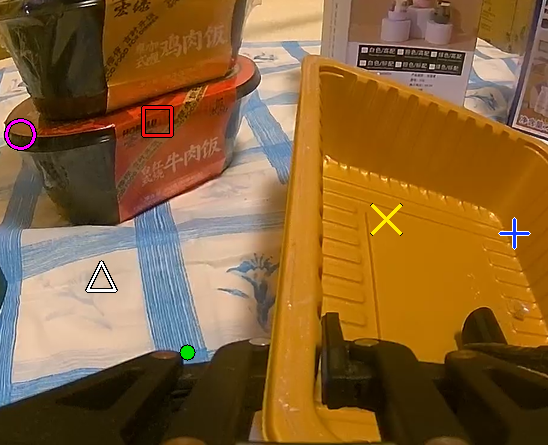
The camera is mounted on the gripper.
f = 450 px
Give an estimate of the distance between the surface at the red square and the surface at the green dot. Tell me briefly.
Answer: roughly 150mm
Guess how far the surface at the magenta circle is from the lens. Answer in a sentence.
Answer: The depth is 262mm.
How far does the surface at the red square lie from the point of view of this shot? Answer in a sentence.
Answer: It's roughly 287mm from the lens.
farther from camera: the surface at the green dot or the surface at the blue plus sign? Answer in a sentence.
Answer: The surface at the blue plus sign is deeper.
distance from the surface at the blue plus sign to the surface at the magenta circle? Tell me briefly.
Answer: About 362mm, straight-line.
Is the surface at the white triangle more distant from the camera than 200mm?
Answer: Yes.
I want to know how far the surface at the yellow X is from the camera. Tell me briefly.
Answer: Looks like 282mm.
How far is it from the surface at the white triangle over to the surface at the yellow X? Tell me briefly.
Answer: Approximately 188mm.
